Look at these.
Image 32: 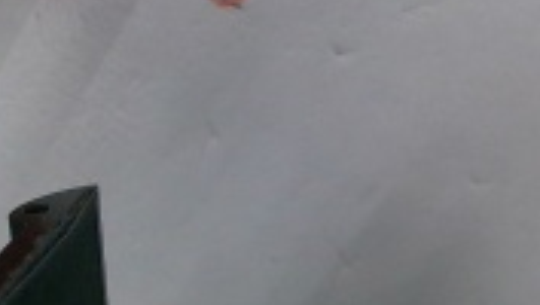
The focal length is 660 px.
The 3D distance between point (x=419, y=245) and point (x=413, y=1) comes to 5.4cm.
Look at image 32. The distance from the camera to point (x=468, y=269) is 15.0cm.
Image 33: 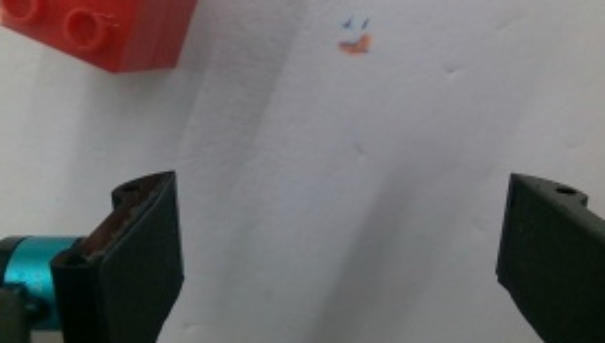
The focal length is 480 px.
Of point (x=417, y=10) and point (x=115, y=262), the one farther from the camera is point (x=417, y=10).
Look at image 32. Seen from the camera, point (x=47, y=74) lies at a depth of 16.1cm.
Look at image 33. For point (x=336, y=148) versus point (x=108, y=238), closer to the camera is point (x=108, y=238).
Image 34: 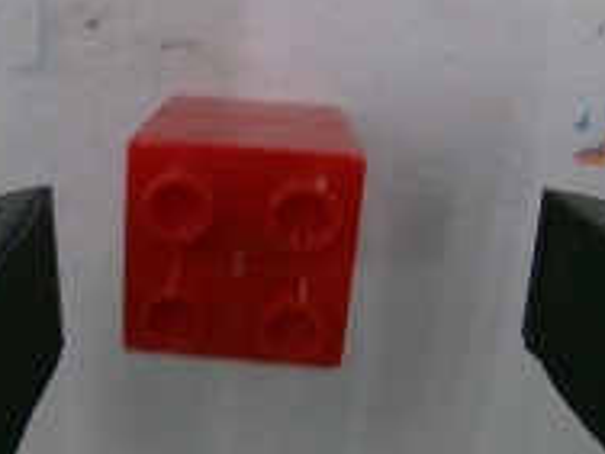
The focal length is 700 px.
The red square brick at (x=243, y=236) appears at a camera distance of 9.2cm.
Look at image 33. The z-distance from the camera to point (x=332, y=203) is 14.9cm.
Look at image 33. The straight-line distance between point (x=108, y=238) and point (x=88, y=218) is 9.6cm.
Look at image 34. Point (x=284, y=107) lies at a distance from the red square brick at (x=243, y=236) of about 3.6cm.
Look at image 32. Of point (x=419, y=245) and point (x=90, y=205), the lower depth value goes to point (x=90, y=205).
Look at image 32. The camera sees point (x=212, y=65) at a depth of 15.4cm.
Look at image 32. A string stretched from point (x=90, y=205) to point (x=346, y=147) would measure 7.1cm.
